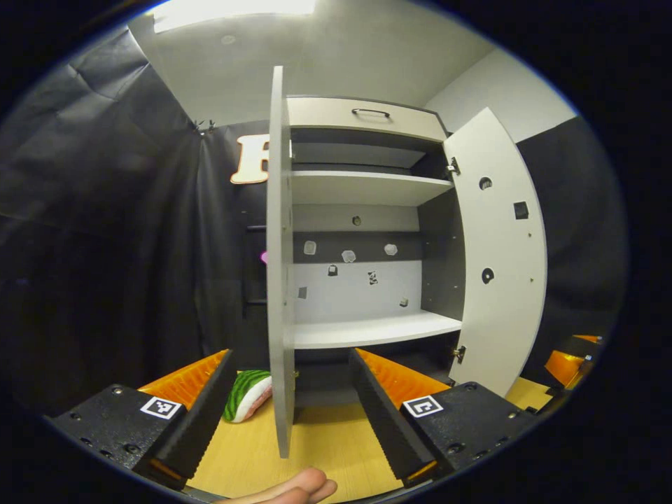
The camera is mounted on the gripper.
[INFO] nearer item, the shoe cabinet @ (365,231) vs the spot at (304,141): The spot at (304,141).
[INFO] camera range to the spot at (323,164): 31.3 centimetres.
[INFO] the spot at (383,365) or the spot at (432,287) in front: The spot at (383,365).
[INFO] distance camera to the spot at (254,273): 35.7 centimetres.
[INFO] distance to the spot at (338,262) minus distance to the spot at (313,344): 12.6 centimetres.
[INFO] the shoe cabinet @ (365,231) distance from the spot at (432,287): 13.7 centimetres.
